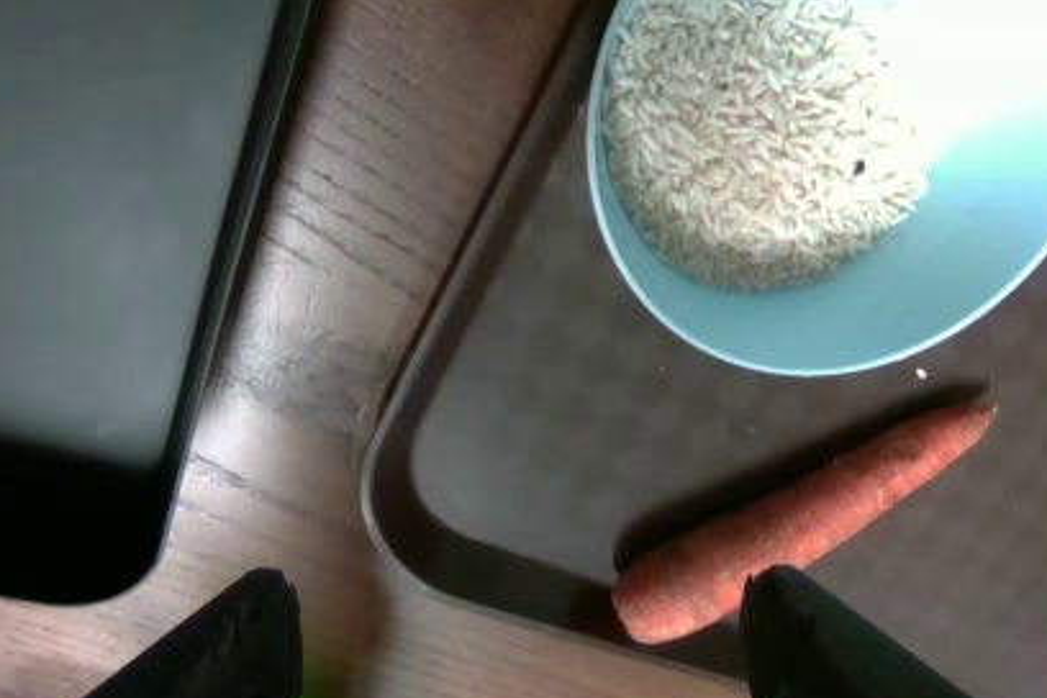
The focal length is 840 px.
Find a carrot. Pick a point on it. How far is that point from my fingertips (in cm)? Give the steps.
Where the fingertips would meet: at (505, 611), depth ≈ 9.5 cm
Carrot: at (676, 594), depth ≈ 25.3 cm
Ahead = object depth - fingertip depth = 25.3 - 9.5 = 15.8 cm
Right of the fingertips ≈ 5.0 cm
Down from the fingertips ≈ 5.1 cm
Straight-line distance = √(ahead² + right² + down²) = √(15.8² + 5.0² + 5.1²) = 17.3 cm
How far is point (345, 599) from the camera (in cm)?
27.4
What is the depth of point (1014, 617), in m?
0.31
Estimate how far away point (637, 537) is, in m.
0.27
